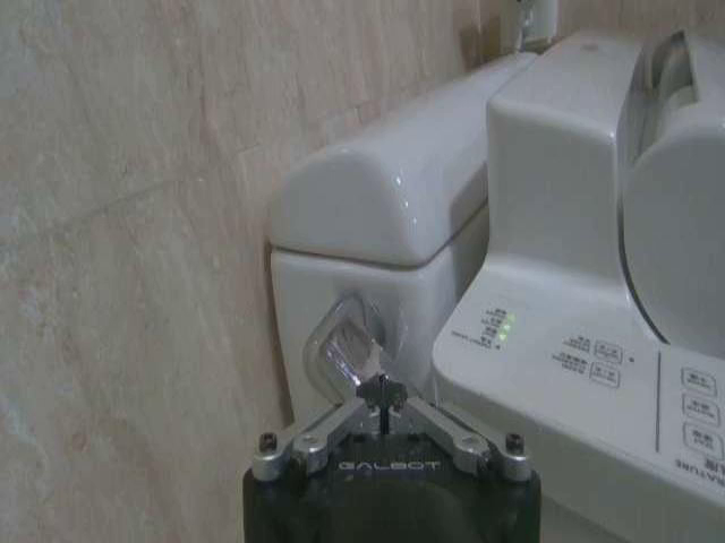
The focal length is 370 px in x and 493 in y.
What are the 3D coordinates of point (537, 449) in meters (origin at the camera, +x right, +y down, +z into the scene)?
(0.076, 0.056, 0.158)

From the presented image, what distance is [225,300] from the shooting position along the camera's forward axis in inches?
10.83

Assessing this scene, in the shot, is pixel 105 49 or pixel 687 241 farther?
pixel 105 49

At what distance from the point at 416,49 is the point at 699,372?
1.512ft

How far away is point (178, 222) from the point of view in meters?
0.25

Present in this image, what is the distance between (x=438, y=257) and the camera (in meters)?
0.25

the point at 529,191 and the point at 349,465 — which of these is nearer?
the point at 349,465

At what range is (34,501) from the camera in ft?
0.61

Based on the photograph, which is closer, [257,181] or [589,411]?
[589,411]

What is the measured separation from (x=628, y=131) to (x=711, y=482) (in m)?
0.14

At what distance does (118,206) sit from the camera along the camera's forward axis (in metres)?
0.22

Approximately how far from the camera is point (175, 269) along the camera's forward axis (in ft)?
0.81

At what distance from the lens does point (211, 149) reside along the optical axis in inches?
10.64

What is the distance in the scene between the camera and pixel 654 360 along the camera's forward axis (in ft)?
0.56

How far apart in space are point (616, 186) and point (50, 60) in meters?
0.30

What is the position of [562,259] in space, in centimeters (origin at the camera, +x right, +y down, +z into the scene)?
(11.6, -0.8, 21.2)

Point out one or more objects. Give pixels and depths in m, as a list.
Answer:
- chrome flush lever (346,348): 0.203 m

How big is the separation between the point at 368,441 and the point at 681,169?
17.3 centimetres
